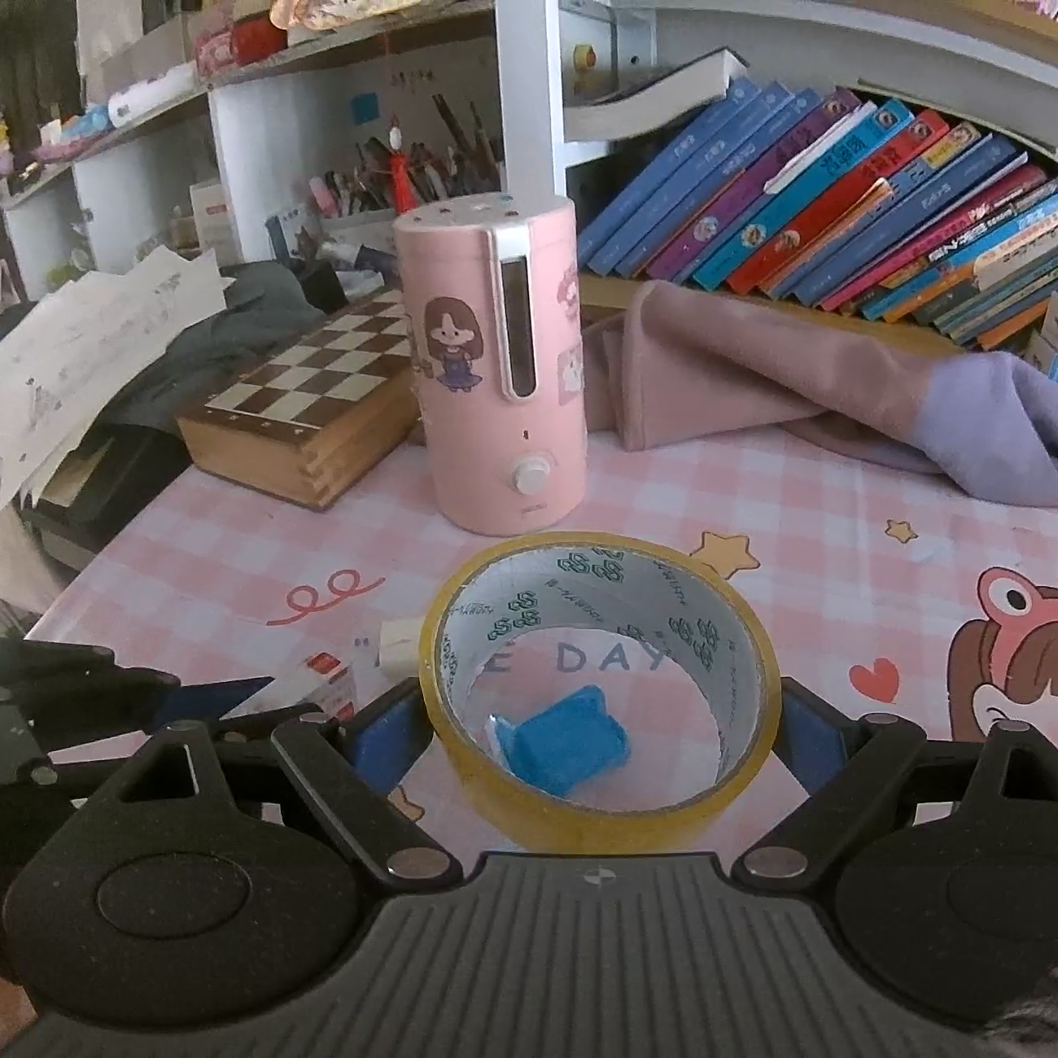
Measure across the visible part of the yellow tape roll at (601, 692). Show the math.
True size ≈ 7.1 cm
Edges: (423, 692), (780, 692)
Size in pixels = 780 - 423 = 357 px
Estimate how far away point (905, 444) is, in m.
0.361
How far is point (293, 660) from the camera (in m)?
0.261
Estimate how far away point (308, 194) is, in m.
0.634
